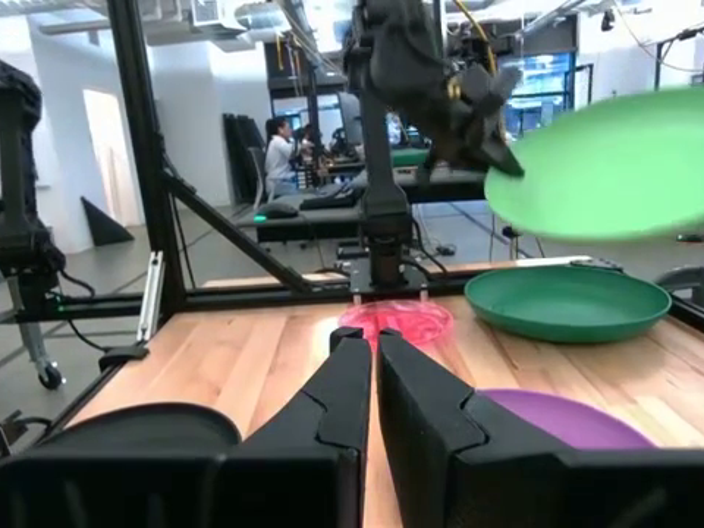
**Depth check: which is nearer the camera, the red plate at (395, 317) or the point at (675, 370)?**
the point at (675, 370)

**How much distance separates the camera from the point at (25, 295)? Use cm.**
77.6 centimeters

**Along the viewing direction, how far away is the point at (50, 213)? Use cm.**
483.6 centimeters

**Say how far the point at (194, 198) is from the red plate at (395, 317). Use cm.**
36.4 centimeters

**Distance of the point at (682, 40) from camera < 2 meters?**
no

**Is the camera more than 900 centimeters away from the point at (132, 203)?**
no

